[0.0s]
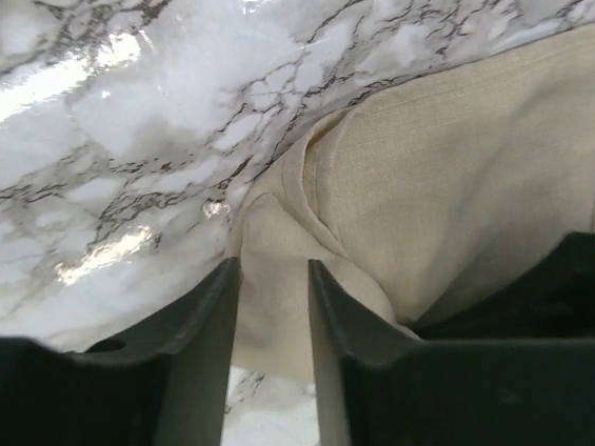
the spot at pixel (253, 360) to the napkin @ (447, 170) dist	133 millimetres
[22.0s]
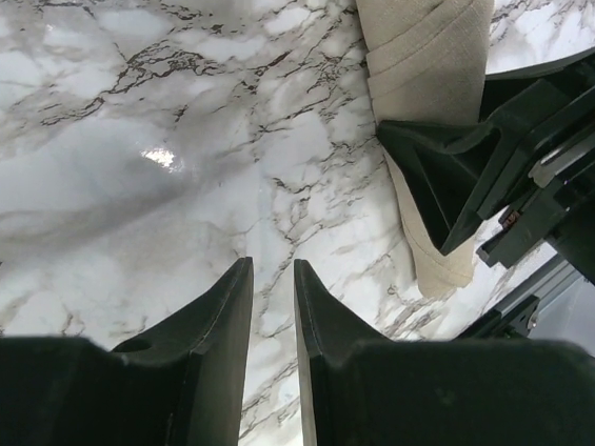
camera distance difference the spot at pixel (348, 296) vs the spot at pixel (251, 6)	119 millimetres
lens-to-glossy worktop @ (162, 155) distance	164 millimetres
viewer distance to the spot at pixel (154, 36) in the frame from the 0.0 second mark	157 millimetres
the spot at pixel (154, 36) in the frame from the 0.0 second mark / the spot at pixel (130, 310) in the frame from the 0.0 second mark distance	128 millimetres
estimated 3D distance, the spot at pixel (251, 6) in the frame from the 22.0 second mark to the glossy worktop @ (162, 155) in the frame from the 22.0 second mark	70 millimetres
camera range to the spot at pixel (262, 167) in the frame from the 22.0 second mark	198 millimetres
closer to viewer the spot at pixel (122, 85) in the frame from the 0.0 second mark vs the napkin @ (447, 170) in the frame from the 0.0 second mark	The spot at pixel (122, 85) in the frame from the 0.0 second mark
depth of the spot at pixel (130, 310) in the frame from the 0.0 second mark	203 millimetres
